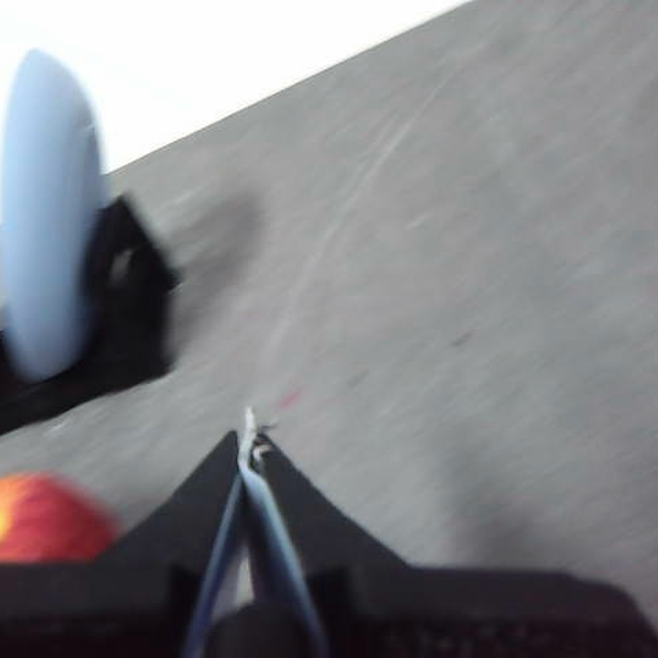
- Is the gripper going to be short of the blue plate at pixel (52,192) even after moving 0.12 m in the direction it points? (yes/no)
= yes
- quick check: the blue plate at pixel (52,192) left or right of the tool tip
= left
